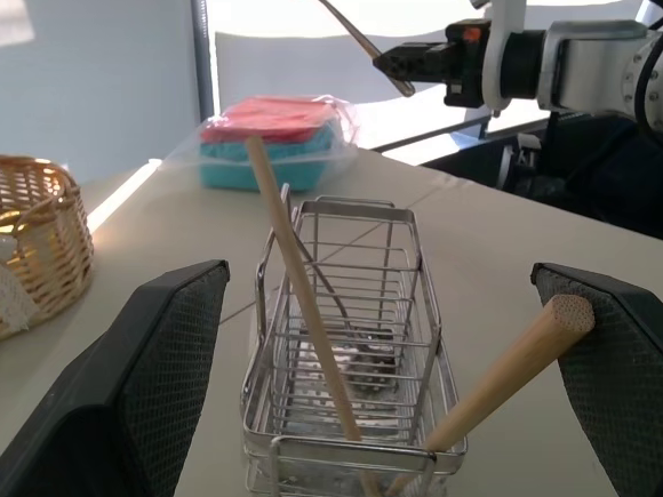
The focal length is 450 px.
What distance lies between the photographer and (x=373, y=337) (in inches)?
14.91

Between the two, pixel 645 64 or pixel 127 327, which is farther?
pixel 645 64

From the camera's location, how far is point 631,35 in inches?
10.67

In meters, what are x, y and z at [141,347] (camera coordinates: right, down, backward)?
(-0.026, 0.014, -0.063)

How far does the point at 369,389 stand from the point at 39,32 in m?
0.79

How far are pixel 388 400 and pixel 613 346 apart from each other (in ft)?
0.93

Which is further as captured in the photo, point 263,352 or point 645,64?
point 645,64

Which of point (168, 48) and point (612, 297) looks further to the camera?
point (168, 48)

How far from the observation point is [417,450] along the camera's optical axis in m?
0.15

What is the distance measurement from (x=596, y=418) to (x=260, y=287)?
0.13m

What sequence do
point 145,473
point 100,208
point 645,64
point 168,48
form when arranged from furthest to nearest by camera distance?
point 168,48 → point 100,208 → point 645,64 → point 145,473

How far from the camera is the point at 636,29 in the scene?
271 mm

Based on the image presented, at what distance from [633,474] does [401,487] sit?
4.70 inches

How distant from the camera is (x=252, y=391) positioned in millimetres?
174

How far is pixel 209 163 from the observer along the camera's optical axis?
632mm

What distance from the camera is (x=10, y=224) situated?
357mm

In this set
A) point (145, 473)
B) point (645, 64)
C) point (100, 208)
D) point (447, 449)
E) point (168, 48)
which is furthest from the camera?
point (168, 48)

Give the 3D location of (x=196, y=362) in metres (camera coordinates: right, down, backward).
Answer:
(-0.024, 0.020, -0.081)

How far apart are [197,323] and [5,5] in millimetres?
873

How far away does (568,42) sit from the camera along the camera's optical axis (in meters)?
0.29

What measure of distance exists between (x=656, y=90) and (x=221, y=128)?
534 millimetres

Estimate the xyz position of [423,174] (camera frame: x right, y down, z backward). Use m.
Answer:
(0.155, -0.125, -0.768)

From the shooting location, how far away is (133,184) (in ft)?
2.15
